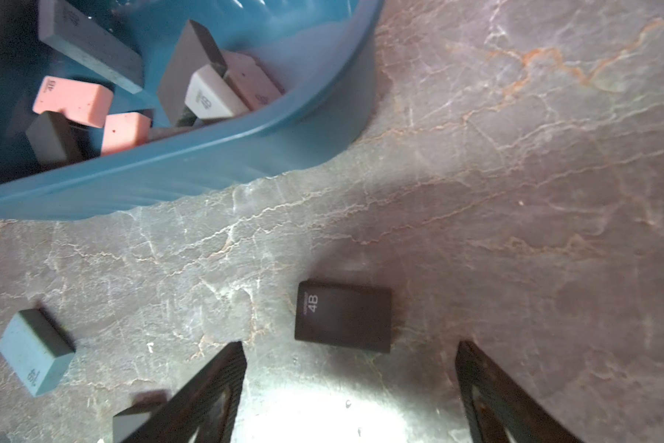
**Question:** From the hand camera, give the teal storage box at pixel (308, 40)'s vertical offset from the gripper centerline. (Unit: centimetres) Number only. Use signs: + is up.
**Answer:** 10.9

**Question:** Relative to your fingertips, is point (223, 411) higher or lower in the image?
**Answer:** lower

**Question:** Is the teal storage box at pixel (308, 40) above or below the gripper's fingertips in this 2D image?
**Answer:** above

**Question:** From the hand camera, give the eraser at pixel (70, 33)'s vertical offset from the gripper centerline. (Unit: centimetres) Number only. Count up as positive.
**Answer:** 11.0

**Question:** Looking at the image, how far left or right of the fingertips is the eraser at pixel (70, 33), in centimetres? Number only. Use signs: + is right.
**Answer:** -14.7

